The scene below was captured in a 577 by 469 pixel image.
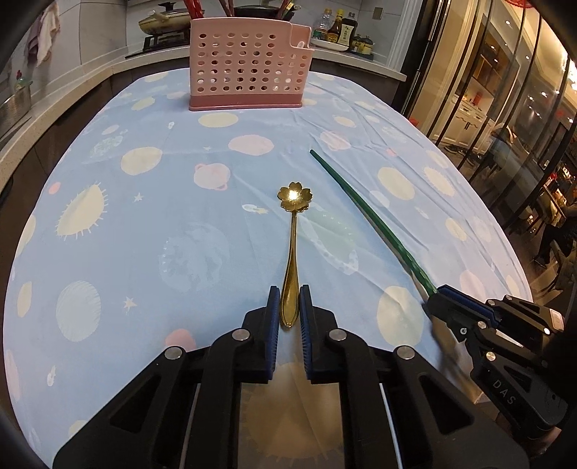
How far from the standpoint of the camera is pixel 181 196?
0.169 meters

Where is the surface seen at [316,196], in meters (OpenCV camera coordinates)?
(0.024, -0.034, 0.194)

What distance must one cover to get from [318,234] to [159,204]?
132mm

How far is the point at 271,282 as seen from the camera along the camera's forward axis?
139 mm

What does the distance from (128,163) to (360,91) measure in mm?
572

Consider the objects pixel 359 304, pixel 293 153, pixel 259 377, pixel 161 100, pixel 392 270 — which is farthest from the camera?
pixel 161 100

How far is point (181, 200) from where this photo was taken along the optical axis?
0.166 meters

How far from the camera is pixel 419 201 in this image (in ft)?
0.741

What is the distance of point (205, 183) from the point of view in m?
0.182

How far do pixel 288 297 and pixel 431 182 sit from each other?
265 mm

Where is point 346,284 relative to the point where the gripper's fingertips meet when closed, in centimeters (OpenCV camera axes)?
(4.0, 0.0, 1.6)

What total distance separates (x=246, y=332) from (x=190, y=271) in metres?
0.073

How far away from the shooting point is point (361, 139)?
28.6 centimetres

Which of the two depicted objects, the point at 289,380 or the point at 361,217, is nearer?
the point at 289,380

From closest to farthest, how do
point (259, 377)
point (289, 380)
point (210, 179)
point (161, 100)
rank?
point (259, 377) → point (289, 380) → point (210, 179) → point (161, 100)

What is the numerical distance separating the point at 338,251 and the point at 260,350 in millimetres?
103

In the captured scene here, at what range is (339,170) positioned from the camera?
22.6cm

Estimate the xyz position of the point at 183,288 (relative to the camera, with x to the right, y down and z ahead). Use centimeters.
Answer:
(-6.6, 3.4, 12.5)

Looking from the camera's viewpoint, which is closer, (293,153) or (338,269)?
(338,269)

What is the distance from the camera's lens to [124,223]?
142 millimetres

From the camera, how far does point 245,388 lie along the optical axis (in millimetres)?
97

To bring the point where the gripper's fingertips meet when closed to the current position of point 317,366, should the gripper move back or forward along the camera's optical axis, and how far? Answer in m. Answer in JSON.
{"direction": "back", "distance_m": 0.064}

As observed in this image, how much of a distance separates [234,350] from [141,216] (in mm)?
139

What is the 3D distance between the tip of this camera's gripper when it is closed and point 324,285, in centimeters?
2.7

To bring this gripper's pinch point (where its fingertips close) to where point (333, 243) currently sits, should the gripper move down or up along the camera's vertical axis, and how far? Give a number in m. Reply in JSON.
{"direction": "up", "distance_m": 0.028}

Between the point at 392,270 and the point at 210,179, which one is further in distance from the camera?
the point at 210,179

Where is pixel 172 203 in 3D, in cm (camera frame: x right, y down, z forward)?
(-9.6, -2.5, 16.3)
